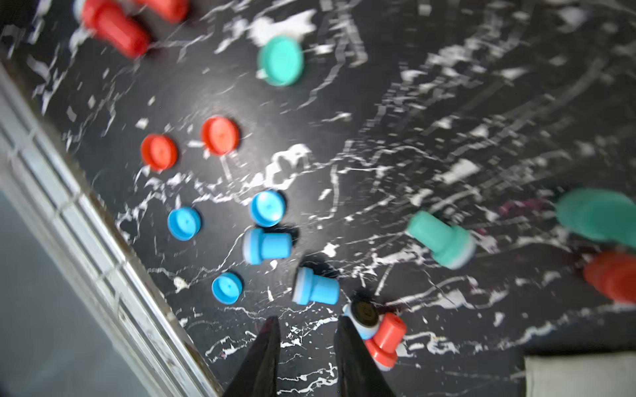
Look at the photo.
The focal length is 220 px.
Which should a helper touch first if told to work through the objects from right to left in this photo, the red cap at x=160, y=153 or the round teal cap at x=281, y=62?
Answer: the round teal cap
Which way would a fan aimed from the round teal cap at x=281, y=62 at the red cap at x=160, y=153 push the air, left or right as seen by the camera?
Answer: left
